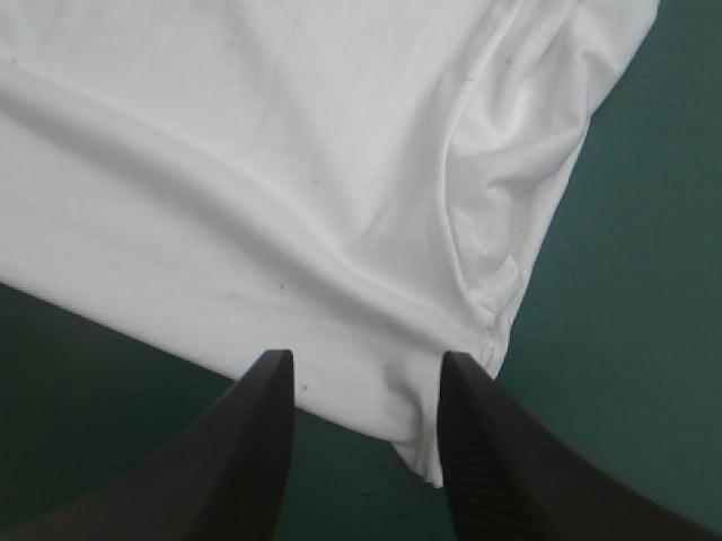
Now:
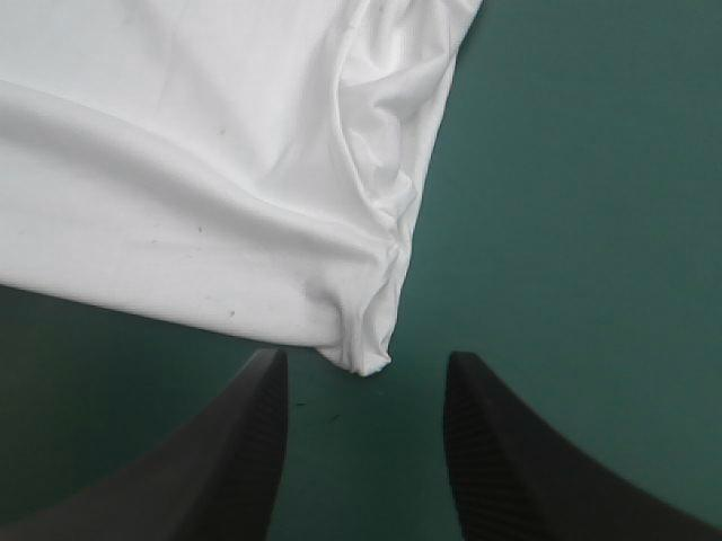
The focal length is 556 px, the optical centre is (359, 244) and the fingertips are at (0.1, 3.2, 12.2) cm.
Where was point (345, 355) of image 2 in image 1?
[420, 461]
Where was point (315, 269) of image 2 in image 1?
[398, 355]
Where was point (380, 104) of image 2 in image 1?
[494, 183]
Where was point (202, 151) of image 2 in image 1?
[291, 202]
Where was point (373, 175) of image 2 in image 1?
[476, 263]
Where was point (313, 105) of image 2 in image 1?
[415, 166]
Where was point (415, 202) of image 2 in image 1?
[520, 291]
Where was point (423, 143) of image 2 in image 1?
[538, 222]
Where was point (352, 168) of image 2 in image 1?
[452, 253]
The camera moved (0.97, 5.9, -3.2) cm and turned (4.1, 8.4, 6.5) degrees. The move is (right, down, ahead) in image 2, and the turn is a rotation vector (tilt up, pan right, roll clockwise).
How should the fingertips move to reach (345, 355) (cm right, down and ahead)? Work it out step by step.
Match in image 1: (420, 461)
Lens distortion: small
Without the rotation = (420, 461) rotated by (-4.1, -8.4, -6.5) degrees = (366, 502)
Shift in y = 502 - 355 = 147 px
Pixels from centre = 502 - 244 = 258 px
Depth = (focal length · move down - pixels from centre · move ahead) / shift = (556 · 5.9 - 258 · (-3.2)) / 147 = (3280.4 - (-825.6)) / 147 = 4106 / 147 = 27.9 cm
Right of the camera = (x - centre x) · depth / focal length = (345 - 359) · 27.9 / 556 = -0.7 cm
Down from the camera = (y - centre y) · depth / focal length = (355 - 244) · 27.9 / 556 = 5.6 cm
From the fingertips = (right, down, depth) - fingertips = (-0.7, 5.6, 27.9) - (0.1, 3.2, 12.2) = (-0.8, 2.4, 15.7) cm
Between the fingers? no
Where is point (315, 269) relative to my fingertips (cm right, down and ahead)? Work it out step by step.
Match in image 1: (398, 355)
Lens distortion: small
Without the rotation = (398, 355) rotated by (-4.1, -8.4, -6.5) degrees = (331, 396)
Shift in y = 396 - 269 = 127 px
Pixels from centre = 396 - 244 = 152 px
Depth = (focal length · move down - pixels from centre · move ahead) / shift = (556 · 5.9 - 152 · (-3.2)) / 127 = (3280.4 - (-486.4)) / 127 = 3766.8 / 127 = 29.7 cm
Right of the camera = (x - centre x) · depth / focal length = (315 - 359) · 29.7 / 556 = -2.4 cm
Down from the camera = (y - centre y) · depth / focal length = (269 - 244) · 29.7 / 556 = 1.3 cm
From the fingertips = (right, down, depth) - fingertips = (-2.4, 1.3, 29.7) - (0.1, 3.2, 12.2) = (-2.5, -1.9, 17.5) cm
Between the fingers? no
